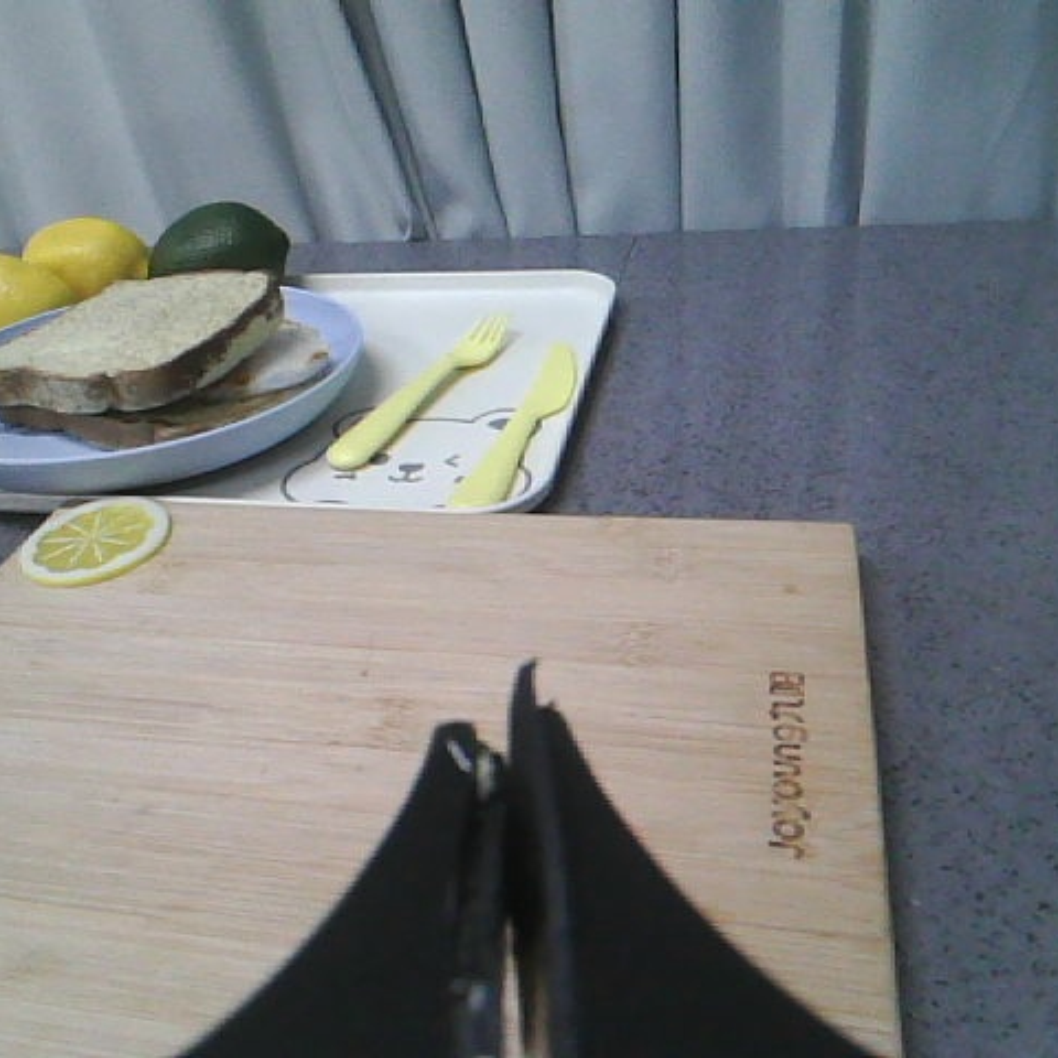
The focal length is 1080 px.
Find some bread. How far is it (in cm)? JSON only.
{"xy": [144, 342], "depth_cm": 49.7}
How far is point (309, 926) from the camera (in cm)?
27.8
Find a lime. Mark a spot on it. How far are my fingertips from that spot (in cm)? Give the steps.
Where the fingertips would meet: at (504, 799), depth ~ 11.7 cm
Lime: at (221, 232), depth ~ 63.7 cm
Ahead = object depth - fingertip depth = 63.7 - 11.7 = 52.0 cm
Right of the fingertips ~ -16.3 cm
Down from the fingertips ~ -19.3 cm
Total distance = sqrt(ahead**2 + right**2 + down**2) = sqrt(52.0**2 + (-16.3)**2 + (-19.3)**2) = 57.8 cm
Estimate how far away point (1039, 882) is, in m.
0.282
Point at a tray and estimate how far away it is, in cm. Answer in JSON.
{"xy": [413, 314], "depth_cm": 64.8}
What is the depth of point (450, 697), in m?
0.343
